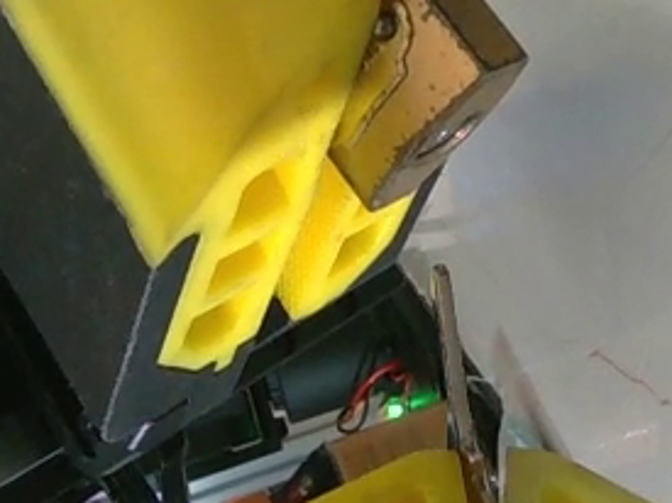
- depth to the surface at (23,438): 15.1 cm.
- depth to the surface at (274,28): 9.9 cm.
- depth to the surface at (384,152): 10.9 cm.
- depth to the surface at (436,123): 10.3 cm.
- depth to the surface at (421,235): 38.3 cm.
